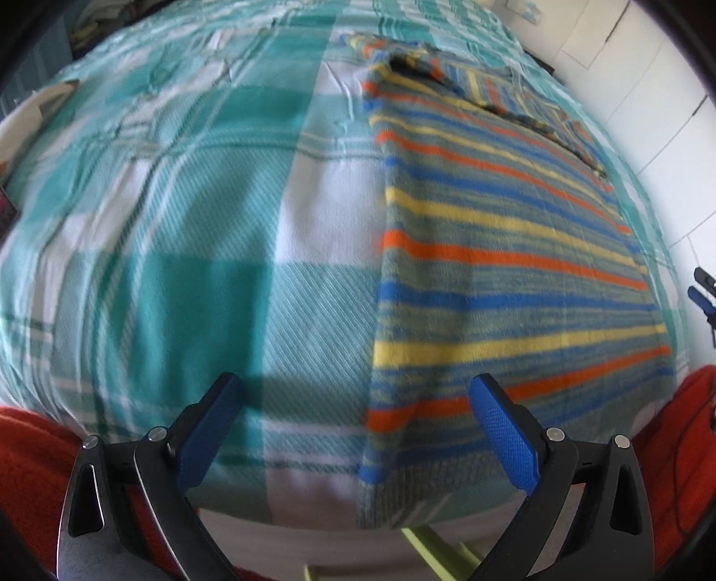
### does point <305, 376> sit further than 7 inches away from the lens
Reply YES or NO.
NO

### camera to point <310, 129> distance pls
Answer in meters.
0.163 meters

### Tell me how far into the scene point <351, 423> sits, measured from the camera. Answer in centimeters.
11.1 centimeters

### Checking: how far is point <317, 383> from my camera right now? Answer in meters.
0.113 meters

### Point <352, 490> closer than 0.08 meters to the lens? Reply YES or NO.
NO

